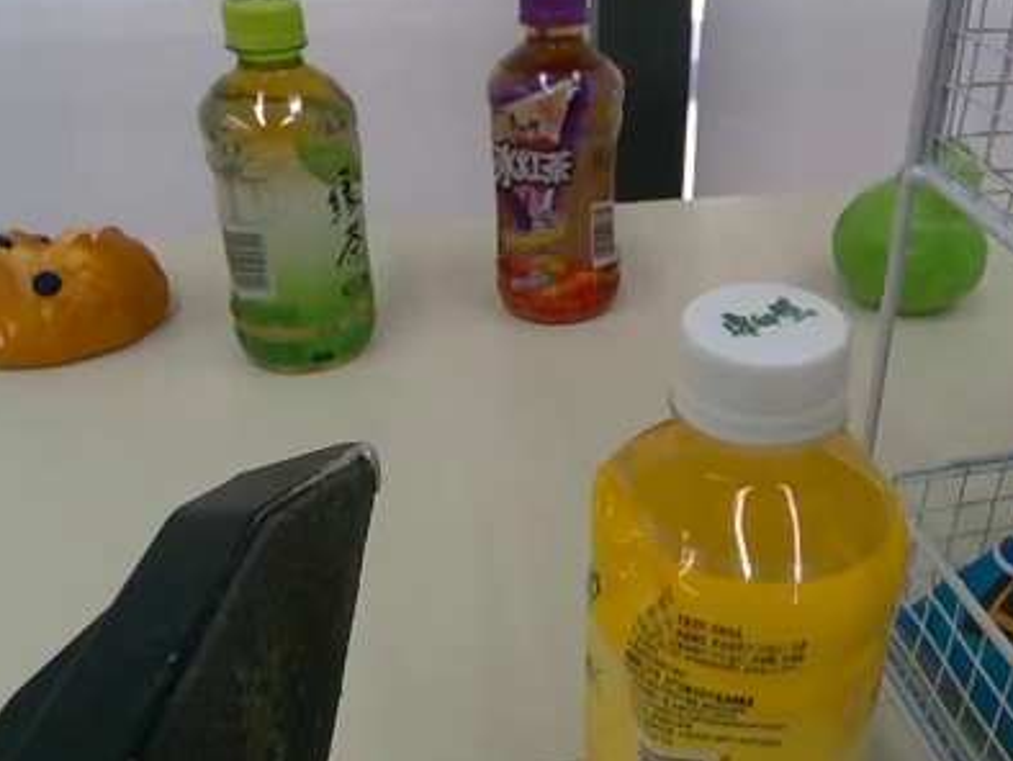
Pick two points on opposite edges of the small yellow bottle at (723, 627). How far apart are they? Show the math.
Real span: about 5.6 cm
Edge pixels: (590, 623), (888, 633)
Apparent span = sqrt((888 - 590)^2 + (633 - 623)^2) = 298 px
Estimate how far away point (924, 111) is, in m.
0.24
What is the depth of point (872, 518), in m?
0.18
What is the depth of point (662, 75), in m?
0.74
